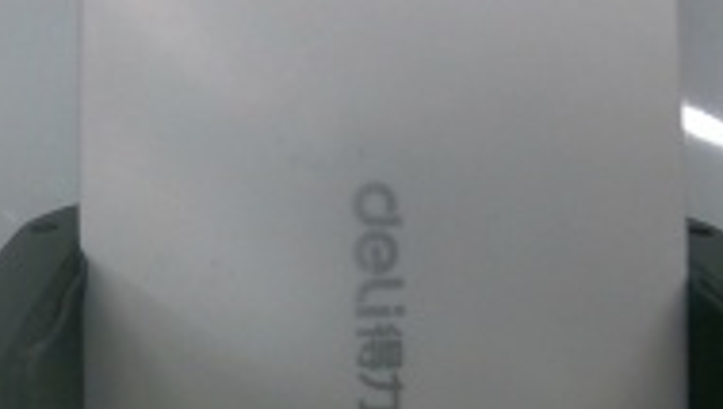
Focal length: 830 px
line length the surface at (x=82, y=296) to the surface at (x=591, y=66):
2 inches
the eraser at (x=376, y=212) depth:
3 inches
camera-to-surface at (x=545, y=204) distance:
3 inches
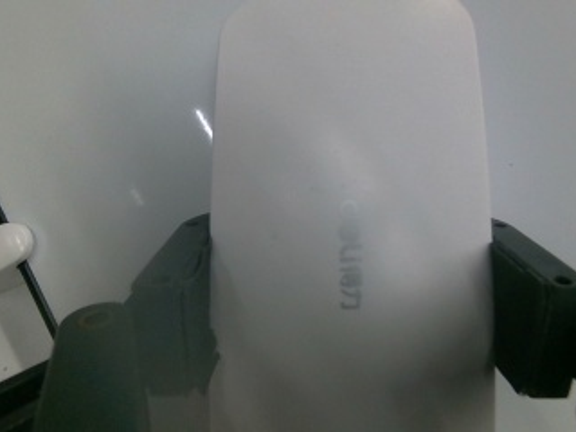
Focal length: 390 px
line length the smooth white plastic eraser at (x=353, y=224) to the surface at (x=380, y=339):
1 inch
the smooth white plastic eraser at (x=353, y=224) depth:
3 inches
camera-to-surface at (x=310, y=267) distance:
3 inches
